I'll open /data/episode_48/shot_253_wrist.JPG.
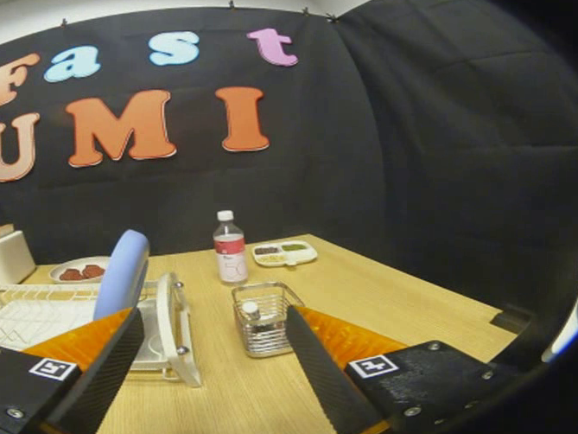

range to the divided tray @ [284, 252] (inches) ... 29.0
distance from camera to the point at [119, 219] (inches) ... 29.2
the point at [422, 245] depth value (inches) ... 38.2
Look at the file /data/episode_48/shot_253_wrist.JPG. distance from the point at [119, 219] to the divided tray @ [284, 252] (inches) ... 19.9
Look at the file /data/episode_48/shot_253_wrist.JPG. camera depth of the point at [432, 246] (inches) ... 36.6
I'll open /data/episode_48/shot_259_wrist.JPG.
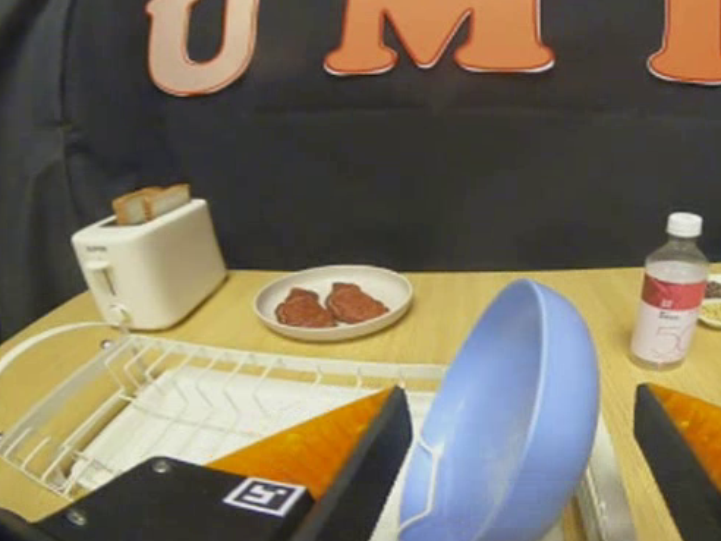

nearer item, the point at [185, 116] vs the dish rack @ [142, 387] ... dish rack @ [142, 387]
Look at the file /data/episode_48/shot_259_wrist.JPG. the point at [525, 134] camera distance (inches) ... 25.1
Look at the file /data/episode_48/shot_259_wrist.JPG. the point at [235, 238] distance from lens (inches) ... 33.3
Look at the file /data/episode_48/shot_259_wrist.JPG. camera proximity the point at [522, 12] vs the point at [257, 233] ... point at [522, 12]
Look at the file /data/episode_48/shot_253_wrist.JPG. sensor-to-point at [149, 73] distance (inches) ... 27.8
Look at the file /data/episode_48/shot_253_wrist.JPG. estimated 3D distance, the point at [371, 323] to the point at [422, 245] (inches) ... 26.6
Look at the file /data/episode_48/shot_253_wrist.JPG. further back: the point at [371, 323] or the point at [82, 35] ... point at [82, 35]
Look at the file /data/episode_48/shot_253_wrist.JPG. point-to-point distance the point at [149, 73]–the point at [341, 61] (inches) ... 28.3
